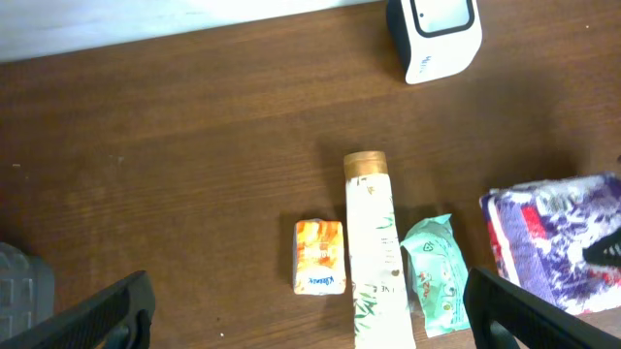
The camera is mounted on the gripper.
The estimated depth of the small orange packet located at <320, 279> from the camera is 33.3 centimeters.
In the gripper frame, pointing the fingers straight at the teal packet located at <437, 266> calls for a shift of 12.6 centimeters to the right and 14.7 centimeters down.
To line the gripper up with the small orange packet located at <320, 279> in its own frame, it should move 1.0 centimeters to the right and 17.4 centimeters down.
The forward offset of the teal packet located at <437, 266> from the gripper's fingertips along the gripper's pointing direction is 17.1 centimeters.
